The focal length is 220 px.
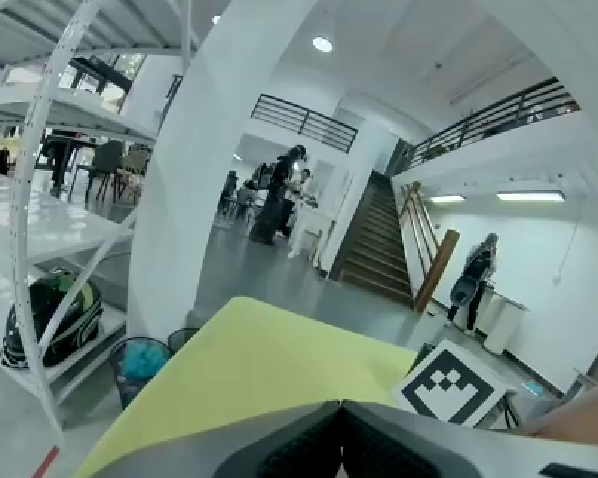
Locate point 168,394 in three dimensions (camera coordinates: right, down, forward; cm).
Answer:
(-16.7, 17.5, 21.8)

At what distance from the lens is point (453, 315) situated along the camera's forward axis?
2539 millimetres

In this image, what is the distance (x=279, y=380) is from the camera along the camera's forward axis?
30.4cm

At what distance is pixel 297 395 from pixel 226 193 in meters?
5.217

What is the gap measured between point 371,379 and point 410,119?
23.165ft

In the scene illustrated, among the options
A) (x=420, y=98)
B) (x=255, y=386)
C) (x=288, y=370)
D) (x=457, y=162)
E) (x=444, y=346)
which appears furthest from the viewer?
(x=420, y=98)

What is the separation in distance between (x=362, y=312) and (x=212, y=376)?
197.7 centimetres

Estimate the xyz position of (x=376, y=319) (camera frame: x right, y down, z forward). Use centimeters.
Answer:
(72.6, 75.9, 194.7)

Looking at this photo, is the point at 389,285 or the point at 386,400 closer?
the point at 386,400

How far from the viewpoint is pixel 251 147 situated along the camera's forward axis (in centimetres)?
628.9

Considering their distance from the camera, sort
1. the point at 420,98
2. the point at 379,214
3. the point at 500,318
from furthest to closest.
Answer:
the point at 420,98 → the point at 379,214 → the point at 500,318

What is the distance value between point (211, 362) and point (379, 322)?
1931 mm

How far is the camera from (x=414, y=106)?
17.647 feet

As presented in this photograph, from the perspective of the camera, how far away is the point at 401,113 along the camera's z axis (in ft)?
18.595

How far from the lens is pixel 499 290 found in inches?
99.57

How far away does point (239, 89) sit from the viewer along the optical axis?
83.0 centimetres

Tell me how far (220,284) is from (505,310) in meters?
3.297

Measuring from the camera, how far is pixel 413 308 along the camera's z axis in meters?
2.797

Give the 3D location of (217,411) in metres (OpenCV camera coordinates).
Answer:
(-0.107, 0.198, 0.217)

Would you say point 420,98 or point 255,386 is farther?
point 420,98

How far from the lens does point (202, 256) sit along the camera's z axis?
40.25 inches

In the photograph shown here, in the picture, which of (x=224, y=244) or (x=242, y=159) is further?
(x=242, y=159)

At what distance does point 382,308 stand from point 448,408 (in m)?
2.515
